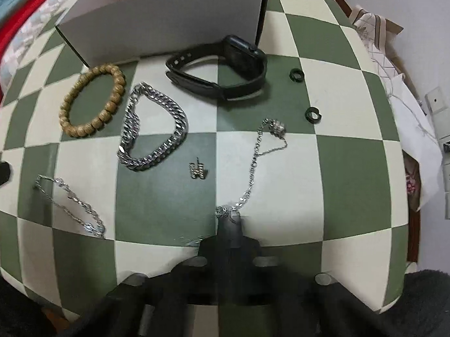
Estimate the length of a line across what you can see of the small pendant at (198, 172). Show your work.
Physical size: about 1.5 cm
Edges: (190, 163), (204, 179)
Size in pixels = sqrt((204 - 190)^2 + (179 - 163)^2) = 21 px
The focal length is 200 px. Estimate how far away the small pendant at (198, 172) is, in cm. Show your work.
Depth = focal length * physical size / size in pixels = 200 * 1.5 / 21 = 14.3 cm
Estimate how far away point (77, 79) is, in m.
0.153
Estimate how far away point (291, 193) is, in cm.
13.5
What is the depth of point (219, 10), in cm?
11.8
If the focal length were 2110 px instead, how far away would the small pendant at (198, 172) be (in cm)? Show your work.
Depth = focal length * physical size / size in pixels = 2110 * 1.5 / 21 = 150.7 cm
